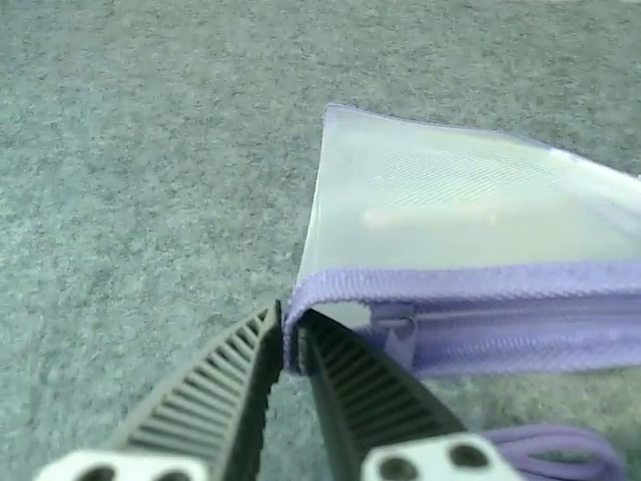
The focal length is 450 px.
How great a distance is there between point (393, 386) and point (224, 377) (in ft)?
0.113

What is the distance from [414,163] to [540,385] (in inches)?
5.09

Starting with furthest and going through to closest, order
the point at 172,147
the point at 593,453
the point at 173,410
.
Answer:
1. the point at 172,147
2. the point at 593,453
3. the point at 173,410

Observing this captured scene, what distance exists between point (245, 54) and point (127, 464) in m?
0.332

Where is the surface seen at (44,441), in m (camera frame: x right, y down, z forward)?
(-0.113, 0.083, 0.186)

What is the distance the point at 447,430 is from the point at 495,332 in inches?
2.51

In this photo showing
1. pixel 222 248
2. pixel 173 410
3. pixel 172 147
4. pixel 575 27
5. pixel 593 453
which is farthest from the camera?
pixel 575 27

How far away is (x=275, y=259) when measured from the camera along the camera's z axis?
0.244 metres

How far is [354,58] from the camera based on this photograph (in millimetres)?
354

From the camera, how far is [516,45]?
0.379 meters

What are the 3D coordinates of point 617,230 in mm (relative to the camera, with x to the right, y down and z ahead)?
(154, -5, 234)

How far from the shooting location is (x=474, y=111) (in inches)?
12.79

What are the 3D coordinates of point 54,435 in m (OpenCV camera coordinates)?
(-0.109, 0.081, 0.188)

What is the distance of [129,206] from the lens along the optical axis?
25.7 cm

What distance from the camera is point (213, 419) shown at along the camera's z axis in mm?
83

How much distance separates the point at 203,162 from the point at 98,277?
93 millimetres

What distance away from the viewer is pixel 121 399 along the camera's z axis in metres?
0.197

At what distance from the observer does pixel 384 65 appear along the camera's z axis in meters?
0.351

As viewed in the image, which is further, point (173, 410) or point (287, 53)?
point (287, 53)

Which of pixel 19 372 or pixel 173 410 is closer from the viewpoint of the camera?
pixel 173 410

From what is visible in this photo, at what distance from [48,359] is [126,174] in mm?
114

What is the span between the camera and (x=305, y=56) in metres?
0.351

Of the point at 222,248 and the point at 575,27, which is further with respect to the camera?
the point at 575,27
